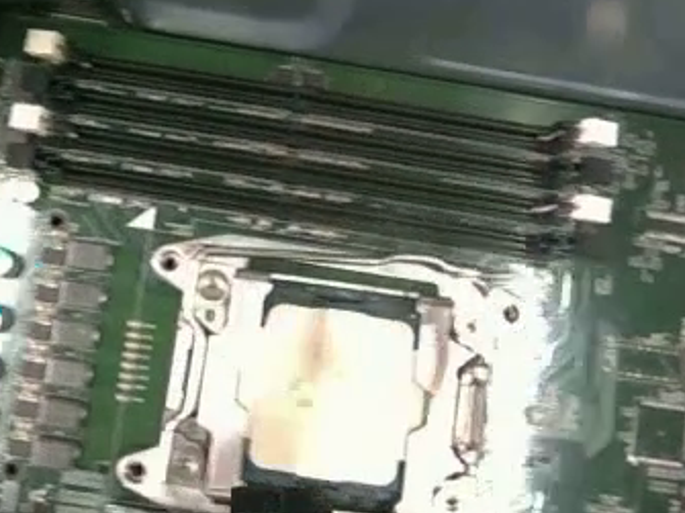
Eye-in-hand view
Query: Which one is more distant from the lens: pixel (41, 442) or pixel (561, 305)?
Result: Pixel (561, 305)
Query: Depth estimate for the flat silver cpu at (334, 397), please. Answer in meters. Round it.
Result: Approx. 0.22 m
Query: Note to self: check how much farther pixel (103, 246) is from the camera than pixel (673, 5). Answer in meters. Round it.
Result: Approx. 0.03 m
Query: does the camera sit more than 0.4 m from pixel (362, 301)
(Y/N)
Result: N
Query: Depth reading at pixel (146, 403) (meters)? Round it.
Result: Approx. 0.21 m
